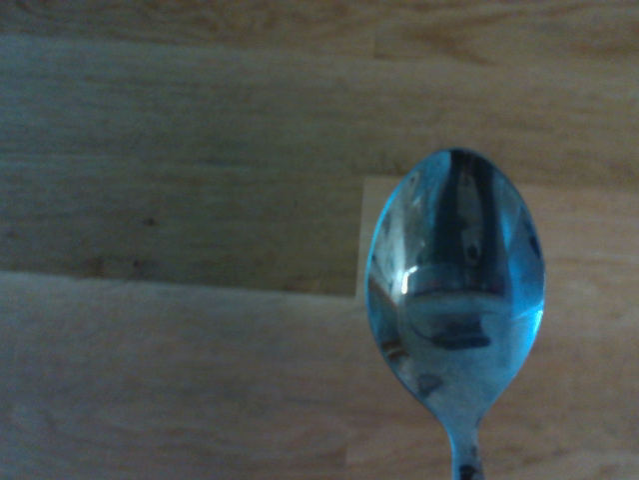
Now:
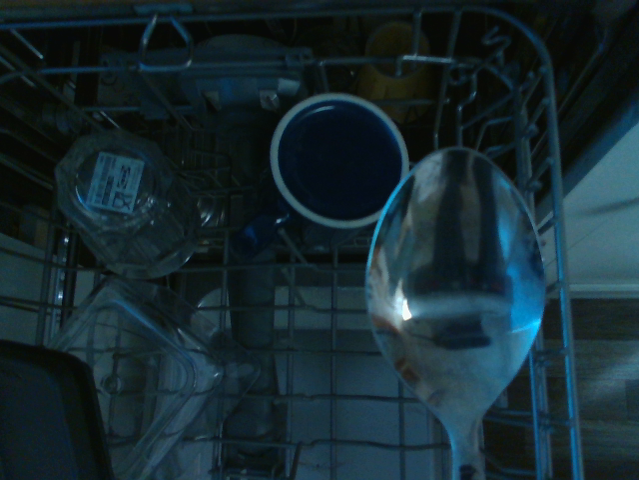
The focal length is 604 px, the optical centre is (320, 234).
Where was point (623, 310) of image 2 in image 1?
out of view
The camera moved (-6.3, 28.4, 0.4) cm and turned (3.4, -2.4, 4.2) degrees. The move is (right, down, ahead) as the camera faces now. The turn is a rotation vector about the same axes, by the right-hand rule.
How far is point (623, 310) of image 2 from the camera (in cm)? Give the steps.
Match in image 1: out of view, so can't triangulate
Depth ~ 69.8 cm
